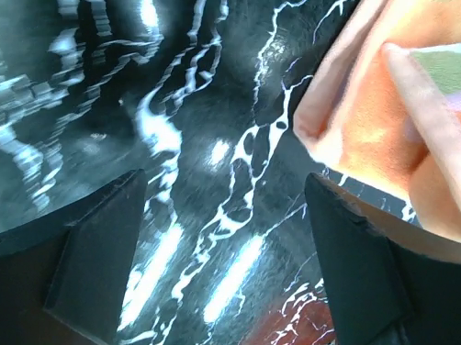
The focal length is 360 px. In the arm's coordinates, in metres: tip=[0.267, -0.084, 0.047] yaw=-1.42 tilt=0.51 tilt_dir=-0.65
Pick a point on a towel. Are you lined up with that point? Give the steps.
Towel: at (409, 107)
Spot straight below the gripper: (199, 139)
Error right in the picture ≈ 0.090 m
Error up in the picture ≈ 0.021 m
Picture right, in the arm's axes = (cos(yaw), sin(yaw)) = (cos(-1.42), sin(-1.42)) = (0.150, -0.989)
Picture up, in the arm's axes = (-sin(yaw), cos(yaw)) = (0.989, 0.150)
Move = error right × picture right + error up × picture up = 0.090 × (0.150, -0.989) + 0.021 × (0.989, 0.150) = (0.034, -0.086) m
Goal = tip + move = (0.267, -0.084) + (0.034, -0.086) = (0.301, -0.170) m
Length of the move = √(0.034² + (-0.086)²) = 0.092 m
Lined up (within 0.02 m)? 0.092 ≥ 0.02, so no
